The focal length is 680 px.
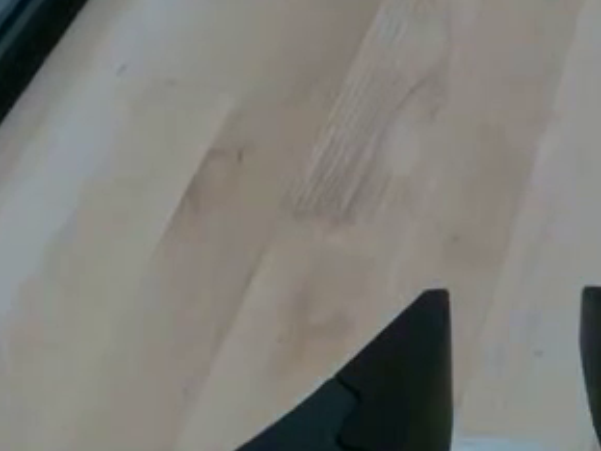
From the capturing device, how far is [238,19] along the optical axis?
0.34m

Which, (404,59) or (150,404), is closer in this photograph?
(150,404)

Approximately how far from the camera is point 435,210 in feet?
0.86

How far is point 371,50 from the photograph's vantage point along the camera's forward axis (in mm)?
307

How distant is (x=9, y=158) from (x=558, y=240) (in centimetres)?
25.3

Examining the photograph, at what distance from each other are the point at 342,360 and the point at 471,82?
0.13 metres

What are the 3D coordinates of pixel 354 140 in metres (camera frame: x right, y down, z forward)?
(0.023, -0.036, 0.289)

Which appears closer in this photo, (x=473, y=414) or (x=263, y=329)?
(x=473, y=414)

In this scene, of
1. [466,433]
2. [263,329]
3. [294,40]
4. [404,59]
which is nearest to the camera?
[466,433]

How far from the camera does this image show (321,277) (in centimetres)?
26.6

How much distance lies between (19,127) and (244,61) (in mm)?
111

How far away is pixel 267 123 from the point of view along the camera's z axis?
1.008 ft

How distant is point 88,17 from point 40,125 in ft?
0.22

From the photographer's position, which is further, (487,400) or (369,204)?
(369,204)

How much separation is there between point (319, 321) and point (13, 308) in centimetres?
13.1

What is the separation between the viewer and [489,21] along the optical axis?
0.29 meters

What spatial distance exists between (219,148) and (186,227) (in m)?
0.04

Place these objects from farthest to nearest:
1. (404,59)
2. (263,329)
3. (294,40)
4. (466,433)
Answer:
1. (294,40)
2. (404,59)
3. (263,329)
4. (466,433)

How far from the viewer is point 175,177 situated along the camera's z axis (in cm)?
31.0

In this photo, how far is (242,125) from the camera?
311 mm

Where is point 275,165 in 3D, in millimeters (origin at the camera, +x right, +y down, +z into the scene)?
(-10, -26, 296)

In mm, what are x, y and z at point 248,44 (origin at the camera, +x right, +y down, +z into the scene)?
(-24, -87, 331)

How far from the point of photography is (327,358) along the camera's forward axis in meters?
0.25
